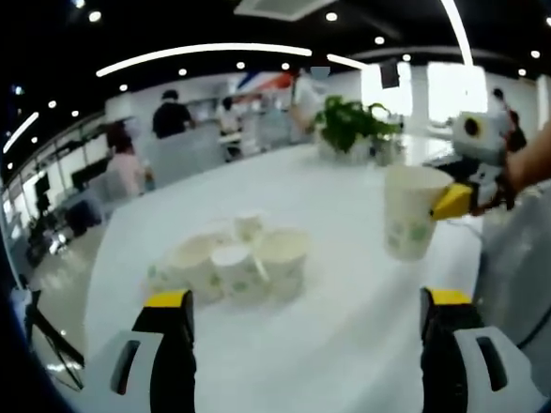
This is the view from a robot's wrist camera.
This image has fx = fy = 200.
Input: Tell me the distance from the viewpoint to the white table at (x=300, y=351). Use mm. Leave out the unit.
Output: 185
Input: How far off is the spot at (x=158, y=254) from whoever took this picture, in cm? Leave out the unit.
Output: 40.8
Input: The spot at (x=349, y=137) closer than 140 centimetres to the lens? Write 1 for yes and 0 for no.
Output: 1
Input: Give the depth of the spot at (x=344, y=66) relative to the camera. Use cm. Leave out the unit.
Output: 486.2
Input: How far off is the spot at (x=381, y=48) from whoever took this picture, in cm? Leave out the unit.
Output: 313.1
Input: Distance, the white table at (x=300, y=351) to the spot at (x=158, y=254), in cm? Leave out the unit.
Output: 38.3
